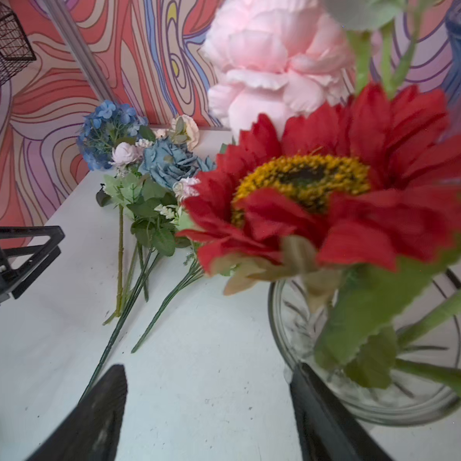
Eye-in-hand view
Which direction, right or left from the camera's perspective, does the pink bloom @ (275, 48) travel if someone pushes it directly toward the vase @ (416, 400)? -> Right.
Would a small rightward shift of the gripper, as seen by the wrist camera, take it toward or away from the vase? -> Toward.
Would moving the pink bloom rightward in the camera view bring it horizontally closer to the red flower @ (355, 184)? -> Yes.
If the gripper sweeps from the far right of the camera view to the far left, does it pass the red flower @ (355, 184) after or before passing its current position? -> Before.
